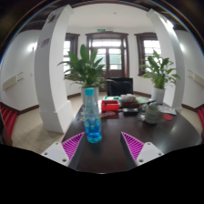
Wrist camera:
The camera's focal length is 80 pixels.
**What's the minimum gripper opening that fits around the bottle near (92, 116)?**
5.8 cm

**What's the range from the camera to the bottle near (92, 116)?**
27.8 cm

